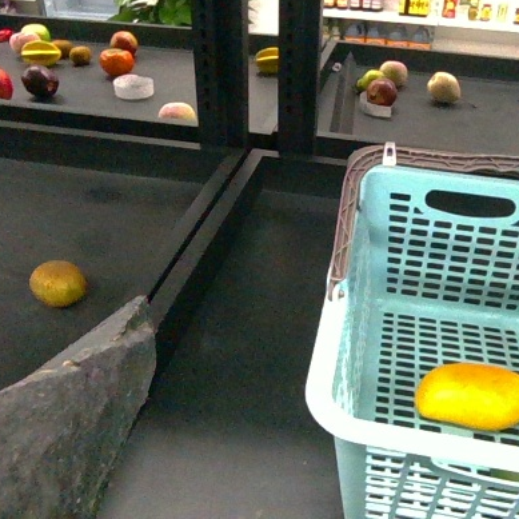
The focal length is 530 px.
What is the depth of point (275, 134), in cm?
102.7
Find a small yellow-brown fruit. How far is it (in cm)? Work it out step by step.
Position in the image: (56, 283)
Edge pixels: (39, 264), (77, 302)
Apparent size = sqrt((77 - 39)**2 + (302 - 264)**2) = 54 px
True size ~ 7.2 cm
Depth = focal length * true size / apparent size = 530 * 7.2 / 54 = 70.7 cm
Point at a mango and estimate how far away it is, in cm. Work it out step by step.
Position in the image: (474, 398)
Edge pixels: (474, 363), (474, 428)
Apparent size = 428 - 363 = 65 px
True size ~ 6.3 cm
Depth = focal length * true size / apparent size = 530 * 6.3 / 65 = 51.4 cm
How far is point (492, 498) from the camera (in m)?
0.370
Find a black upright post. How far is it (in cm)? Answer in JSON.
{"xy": [218, 14], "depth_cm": 86.7}
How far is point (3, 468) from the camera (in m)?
0.066
